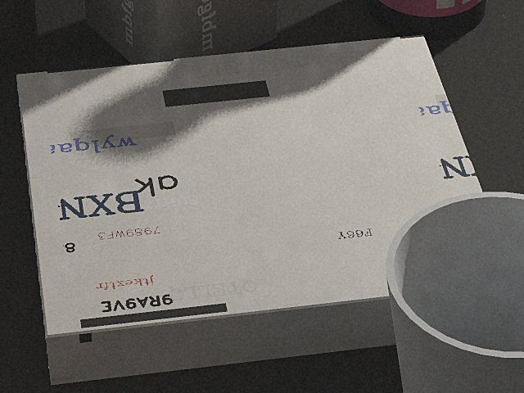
**Question:** Give me the depth of the box at (230,201).
**Answer:** 83.6 centimetres

**Question:** Give me the depth of the surface at (105,96).
**Answer:** 89.0 centimetres

**Question:** Give me the depth of the surface at (267,3).
**Answer:** 95.3 centimetres

